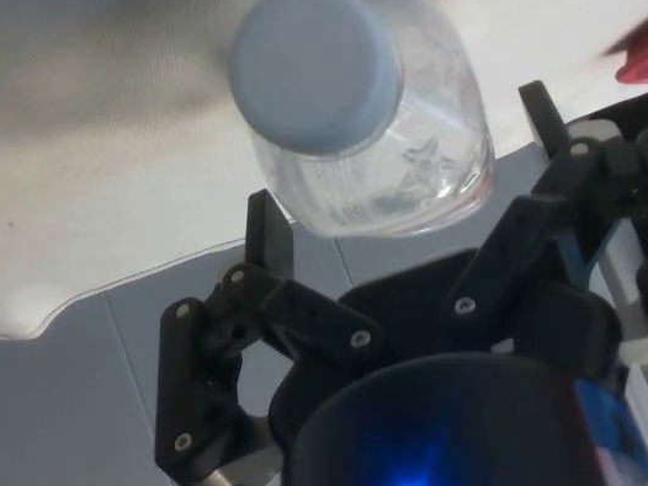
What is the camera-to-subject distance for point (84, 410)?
4.182 feet

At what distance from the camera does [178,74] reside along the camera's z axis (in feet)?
0.707

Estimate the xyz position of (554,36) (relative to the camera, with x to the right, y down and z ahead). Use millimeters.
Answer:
(104, -93, 345)

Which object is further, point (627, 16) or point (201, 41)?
point (627, 16)

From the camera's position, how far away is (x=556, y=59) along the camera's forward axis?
39.9 cm

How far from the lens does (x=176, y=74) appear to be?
0.215 meters

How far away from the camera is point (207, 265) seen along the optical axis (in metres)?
1.314

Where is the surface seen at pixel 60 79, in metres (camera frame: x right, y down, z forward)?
(-0.066, -0.041, 0.189)

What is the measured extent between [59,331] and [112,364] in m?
0.107

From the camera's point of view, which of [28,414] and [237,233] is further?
[28,414]

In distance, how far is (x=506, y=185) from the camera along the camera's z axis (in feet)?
4.205

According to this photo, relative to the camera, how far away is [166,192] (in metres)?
0.363

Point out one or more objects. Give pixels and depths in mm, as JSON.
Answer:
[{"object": "pale cap", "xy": [315, 65], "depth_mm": 142}]

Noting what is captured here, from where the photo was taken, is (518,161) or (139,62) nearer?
(139,62)

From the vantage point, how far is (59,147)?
0.782ft

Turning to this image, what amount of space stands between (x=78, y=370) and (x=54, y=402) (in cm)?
6.6

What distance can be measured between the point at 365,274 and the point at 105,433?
20.51 inches

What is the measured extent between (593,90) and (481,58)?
0.871 ft
